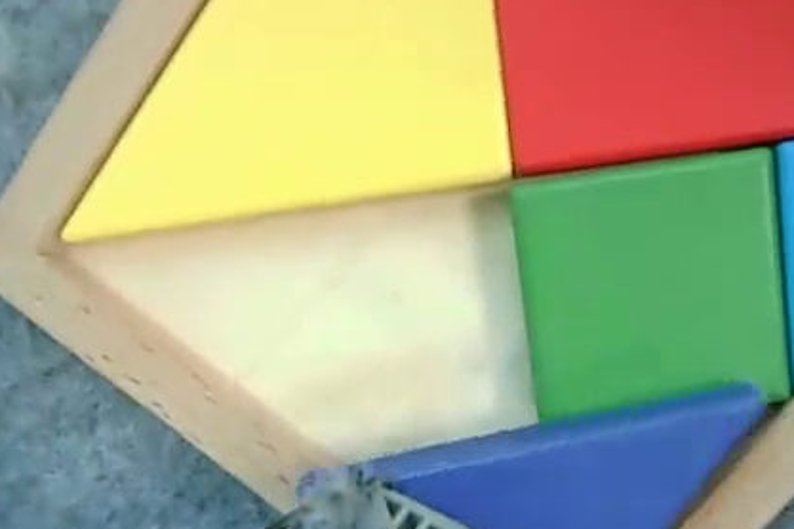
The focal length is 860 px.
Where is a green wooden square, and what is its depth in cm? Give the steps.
Position in the image: (652, 259)
Endpoints: (525, 294), (779, 273)
Size in pixels = √((779 - 525)² + (294 - 273)²) = 255 px
Real size ≈ 3.5 cm
Distance = focal length · real size / size in pixels = 860 · 3.5 / 255 = 11.8 cm
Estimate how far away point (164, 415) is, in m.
0.141
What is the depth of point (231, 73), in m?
0.129
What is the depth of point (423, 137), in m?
0.125
